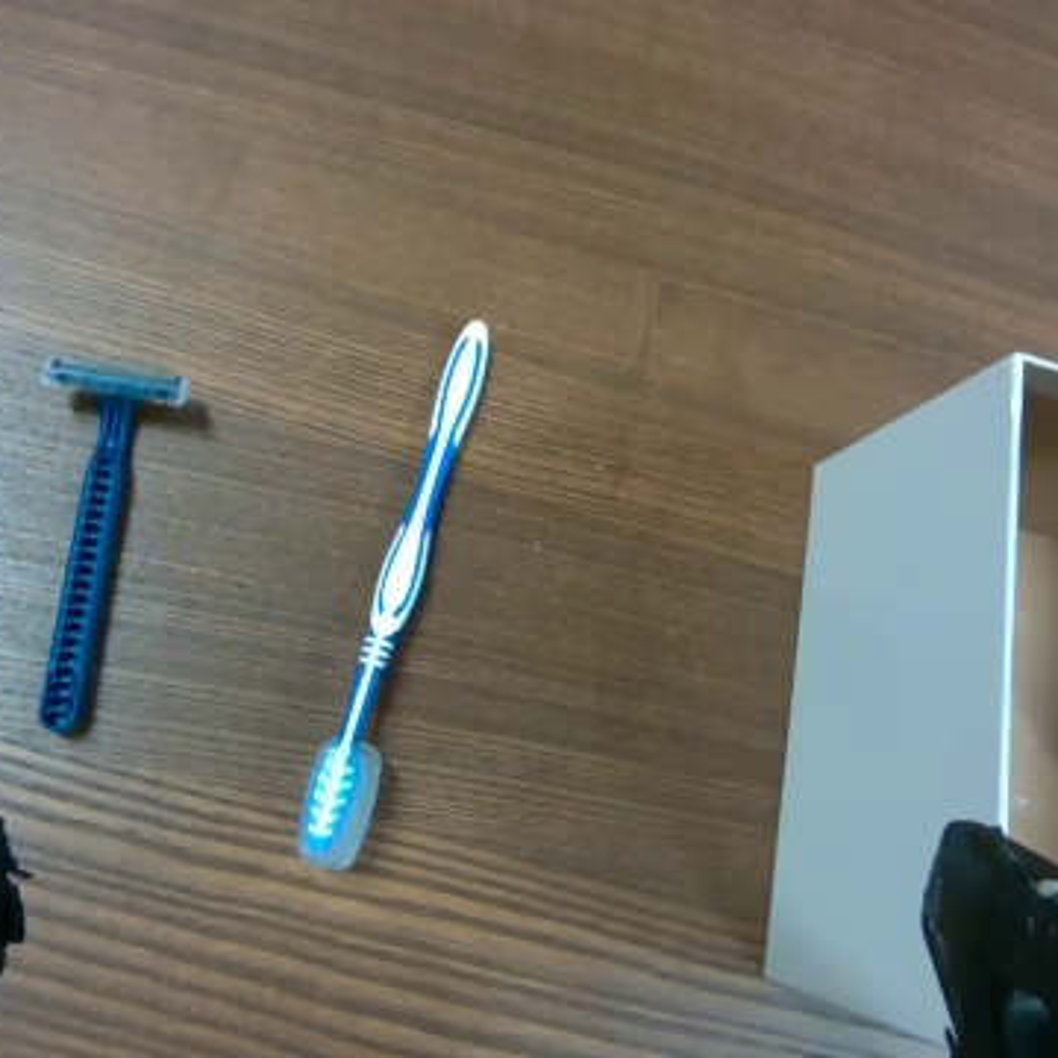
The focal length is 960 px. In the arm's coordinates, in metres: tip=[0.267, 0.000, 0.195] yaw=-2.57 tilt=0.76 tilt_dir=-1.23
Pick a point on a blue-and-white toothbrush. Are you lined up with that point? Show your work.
Blue-and-white toothbrush: pixel (345, 777)
Spot straight below the gripper: (330, 824)
Offset right in the image ≈ 0.004 m
Offset up in the image ≈ 0.013 m
Image right, in the arm's axes = (cos(yaw), sin(yaw)) = (cos(-2.57), sin(-2.57)) = (-0.841, -0.541)
Image up, in the arm's axes = (-sin(yaw), cos(yaw)) = (0.541, -0.841)
Move = offset right × image right + offset up × image up = 0.004 × (-0.841, -0.541) + 0.013 × (0.541, -0.841) = (0.004, -0.013) m
New position = tip + move = (0.267, 0.000) + (0.004, -0.013) = (0.271, -0.013) m
Length of the move = √(0.004² + (-0.013)²) = 0.014 m
Lined up (within 0.02 m)? 0.014 < 0.02, so yes
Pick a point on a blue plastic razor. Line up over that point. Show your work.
Blue plastic razor: pixel (116, 386)
Spot straight below the gripper: (330, 824)
Offset right in the image ≈ -0.073 m
Offset up in the image ≈ 0.129 m
Image right, in the arm's axes = (cos(yaw), sin(yaw)) = (cos(-2.57), sin(-2.57)) = (-0.841, -0.541)
Image up, in the arm's axes = (-sin(yaw), cos(yaw)) = (0.541, -0.841)
Move = offset right × image right + offset up × image up = -0.073 × (-0.841, -0.541) + 0.129 × (0.541, -0.841) = (0.131, -0.069) m
New position = tip + move = (0.267, 0.000) + (0.131, -0.069) = (0.398, -0.069) m
Length of the move = √(0.131² + (-0.069)²) = 0.148 m
Already lined up (within 0.02 m)? 0.148 ≥ 0.02, so no
